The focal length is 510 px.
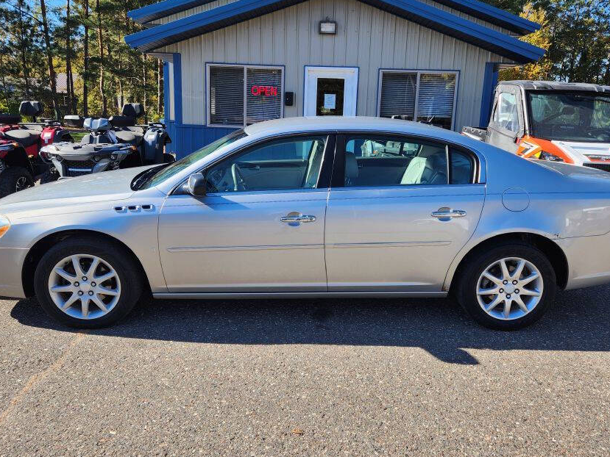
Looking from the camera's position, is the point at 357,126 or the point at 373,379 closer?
the point at 373,379

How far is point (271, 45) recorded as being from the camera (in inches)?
399

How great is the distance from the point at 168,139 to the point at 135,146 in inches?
46.1

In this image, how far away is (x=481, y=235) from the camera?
3.74 meters

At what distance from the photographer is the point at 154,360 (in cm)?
346

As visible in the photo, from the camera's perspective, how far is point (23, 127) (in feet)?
30.0

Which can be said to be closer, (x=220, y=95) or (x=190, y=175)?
(x=190, y=175)

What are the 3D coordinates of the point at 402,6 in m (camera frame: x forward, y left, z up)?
(9.28, -1.79, 4.11)

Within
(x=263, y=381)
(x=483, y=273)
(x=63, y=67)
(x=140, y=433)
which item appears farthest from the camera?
(x=63, y=67)

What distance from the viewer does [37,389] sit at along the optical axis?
122 inches

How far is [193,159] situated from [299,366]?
1.88 m

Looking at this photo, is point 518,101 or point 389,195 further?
point 518,101

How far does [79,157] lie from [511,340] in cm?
585

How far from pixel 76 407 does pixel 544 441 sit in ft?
8.31

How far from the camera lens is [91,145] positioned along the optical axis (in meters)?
7.23

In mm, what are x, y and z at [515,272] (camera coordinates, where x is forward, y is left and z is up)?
(3826, -1574, -326)

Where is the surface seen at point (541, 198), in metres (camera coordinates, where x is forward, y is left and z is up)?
(3.78, -1.76, 0.23)

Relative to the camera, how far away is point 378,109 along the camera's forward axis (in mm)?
10531

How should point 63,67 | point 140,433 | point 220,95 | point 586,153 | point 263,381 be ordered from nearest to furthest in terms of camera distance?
point 140,433
point 263,381
point 586,153
point 220,95
point 63,67

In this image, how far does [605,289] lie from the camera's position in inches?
194

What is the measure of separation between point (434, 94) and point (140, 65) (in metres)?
27.5

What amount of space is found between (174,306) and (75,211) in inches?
44.6

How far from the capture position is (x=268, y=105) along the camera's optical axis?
10476mm
